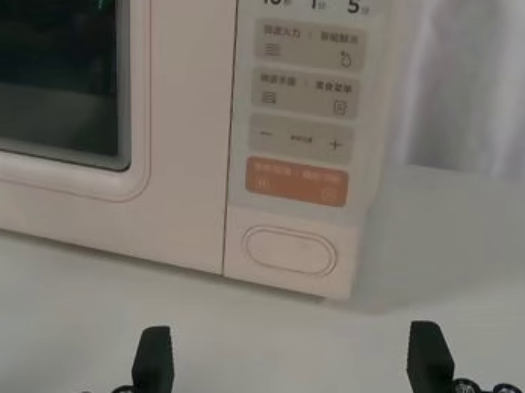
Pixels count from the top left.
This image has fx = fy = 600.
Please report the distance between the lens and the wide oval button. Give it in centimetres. 36.0 centimetres
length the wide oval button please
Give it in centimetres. 5.8 centimetres
